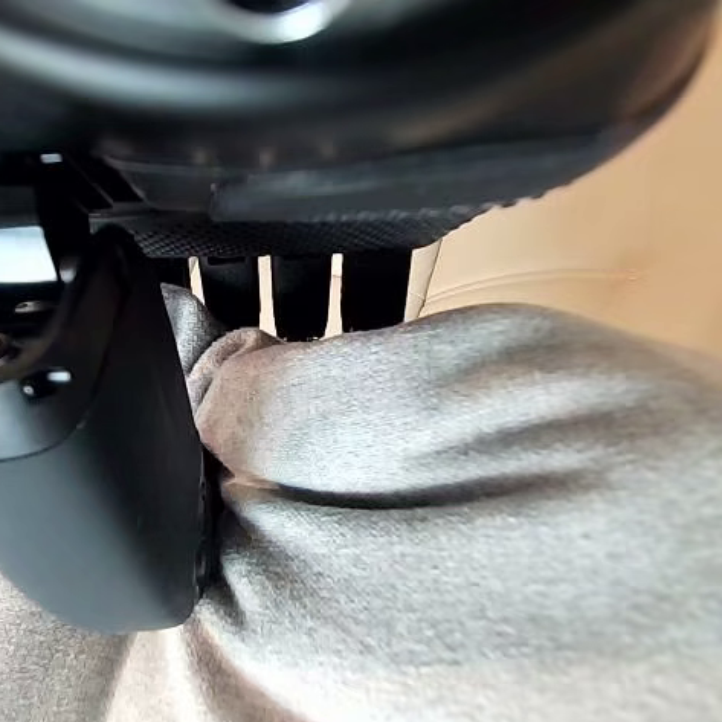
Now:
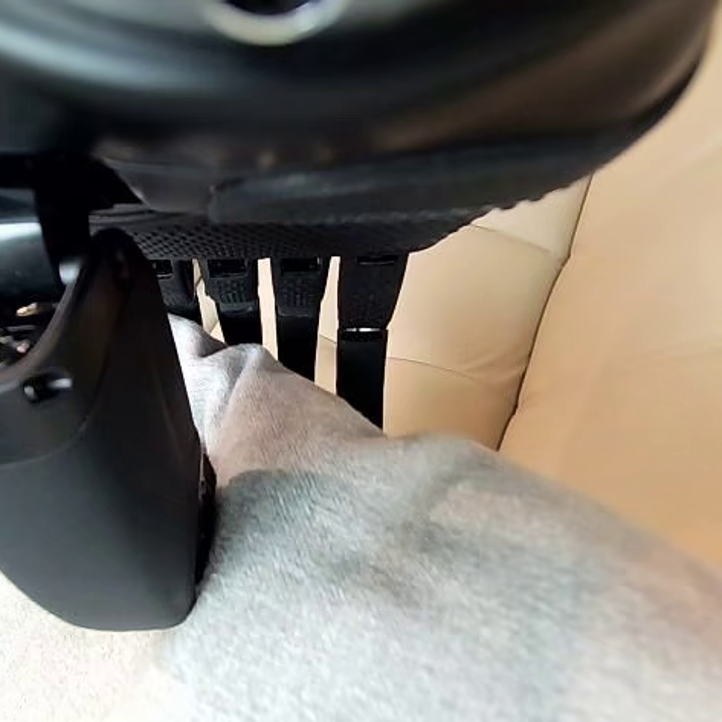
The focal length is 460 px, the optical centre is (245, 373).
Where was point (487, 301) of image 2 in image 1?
hidden
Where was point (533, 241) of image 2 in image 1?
hidden
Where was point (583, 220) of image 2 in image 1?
hidden
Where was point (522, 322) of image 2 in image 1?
hidden
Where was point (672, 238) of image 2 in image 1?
hidden
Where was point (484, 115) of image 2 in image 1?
on the gripper
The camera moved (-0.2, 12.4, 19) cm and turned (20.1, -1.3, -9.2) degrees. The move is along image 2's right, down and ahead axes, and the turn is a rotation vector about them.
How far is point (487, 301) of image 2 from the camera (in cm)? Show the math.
Match in image 1: hidden, so can't triangulate
Estimated depth ≈ 45.0 cm
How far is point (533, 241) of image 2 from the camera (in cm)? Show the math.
Match in image 1: hidden, so can't triangulate
Estimated depth ≈ 46.8 cm
